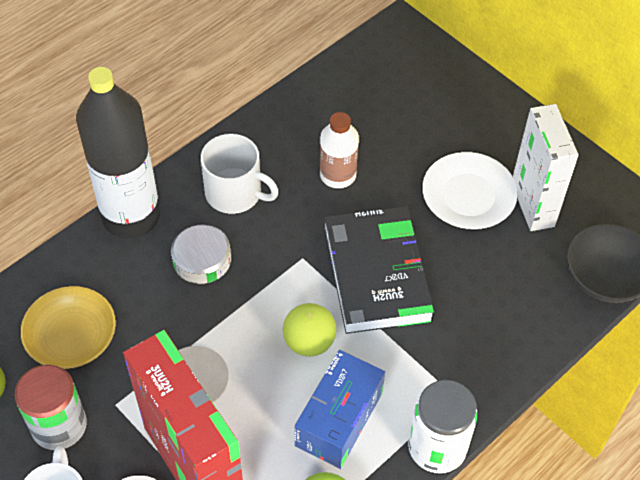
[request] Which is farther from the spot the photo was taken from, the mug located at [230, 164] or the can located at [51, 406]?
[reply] the mug
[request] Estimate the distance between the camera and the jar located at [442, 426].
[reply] about 1.40 metres
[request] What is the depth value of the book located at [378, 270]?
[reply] about 1.64 metres
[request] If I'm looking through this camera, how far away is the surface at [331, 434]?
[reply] about 1.45 metres
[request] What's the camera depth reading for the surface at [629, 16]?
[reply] about 1.59 metres
